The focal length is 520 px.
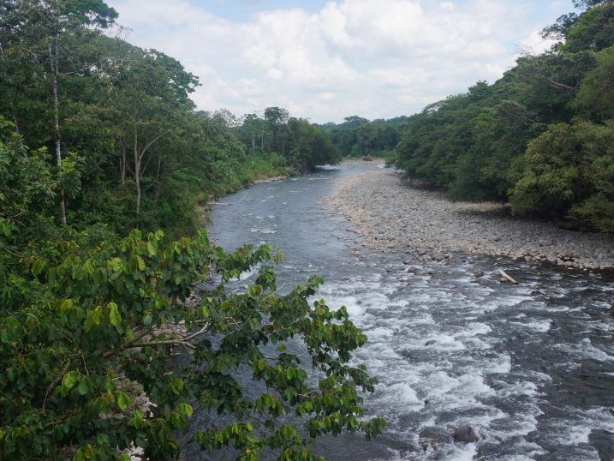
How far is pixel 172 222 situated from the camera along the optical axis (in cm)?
1841

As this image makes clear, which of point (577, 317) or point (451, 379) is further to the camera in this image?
point (577, 317)

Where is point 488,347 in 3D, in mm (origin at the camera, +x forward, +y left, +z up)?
(10943, -3882, -2493)

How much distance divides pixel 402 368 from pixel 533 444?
9.98 feet

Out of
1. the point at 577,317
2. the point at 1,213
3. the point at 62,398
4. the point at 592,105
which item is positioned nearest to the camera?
the point at 62,398

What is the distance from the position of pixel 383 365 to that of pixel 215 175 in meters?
15.5

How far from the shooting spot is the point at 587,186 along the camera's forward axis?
21.0 metres

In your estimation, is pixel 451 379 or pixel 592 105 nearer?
pixel 451 379

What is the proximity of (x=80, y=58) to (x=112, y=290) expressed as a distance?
14739 millimetres

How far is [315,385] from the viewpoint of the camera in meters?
9.62

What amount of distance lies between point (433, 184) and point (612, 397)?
127ft

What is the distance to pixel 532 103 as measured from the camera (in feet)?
85.2

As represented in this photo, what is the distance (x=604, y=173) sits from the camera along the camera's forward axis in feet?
58.8

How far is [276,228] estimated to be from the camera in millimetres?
25819

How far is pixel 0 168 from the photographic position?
248 inches

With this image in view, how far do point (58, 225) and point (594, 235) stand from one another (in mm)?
19384

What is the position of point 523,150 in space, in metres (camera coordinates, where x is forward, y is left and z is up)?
(25.48, -10.90, 4.03)

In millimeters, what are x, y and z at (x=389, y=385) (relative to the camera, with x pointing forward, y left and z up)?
(9529, -1519, -2834)

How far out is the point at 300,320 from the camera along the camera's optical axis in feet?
16.9

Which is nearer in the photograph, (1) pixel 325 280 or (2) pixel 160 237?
(2) pixel 160 237

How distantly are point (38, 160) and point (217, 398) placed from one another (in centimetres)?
442

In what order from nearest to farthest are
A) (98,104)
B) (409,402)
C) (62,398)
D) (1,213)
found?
(62,398) < (1,213) < (409,402) < (98,104)

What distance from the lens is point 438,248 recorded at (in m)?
20.4
